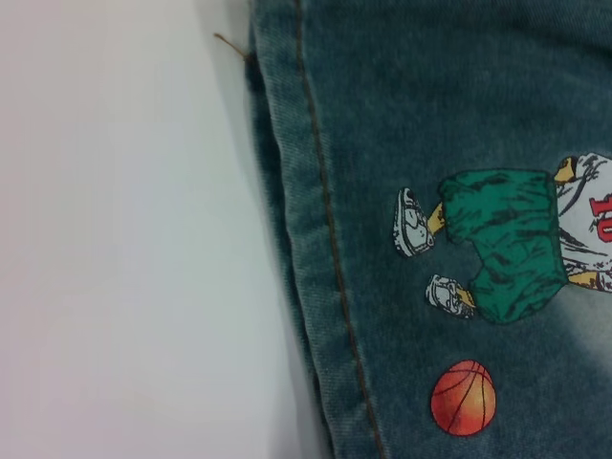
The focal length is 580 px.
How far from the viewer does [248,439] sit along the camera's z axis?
17.8 cm

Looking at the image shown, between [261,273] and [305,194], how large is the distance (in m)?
0.029

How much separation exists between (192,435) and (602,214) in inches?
7.39

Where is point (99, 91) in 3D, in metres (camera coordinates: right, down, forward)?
(-0.057, -0.040, 0.166)

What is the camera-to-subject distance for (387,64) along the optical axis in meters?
0.200

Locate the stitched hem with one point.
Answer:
(320,240)

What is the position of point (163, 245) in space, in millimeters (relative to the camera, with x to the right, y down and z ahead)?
(-40, 4, 172)

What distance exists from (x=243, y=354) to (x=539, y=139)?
14.5 cm

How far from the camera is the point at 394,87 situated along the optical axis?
0.660 feet

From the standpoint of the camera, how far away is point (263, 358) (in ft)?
0.601

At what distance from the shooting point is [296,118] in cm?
18.3

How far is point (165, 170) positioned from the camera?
17.3cm

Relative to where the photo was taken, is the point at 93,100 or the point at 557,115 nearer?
the point at 93,100

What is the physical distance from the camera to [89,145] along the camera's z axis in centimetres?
16.5

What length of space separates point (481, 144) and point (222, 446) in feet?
0.460

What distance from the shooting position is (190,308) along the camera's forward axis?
0.572 feet
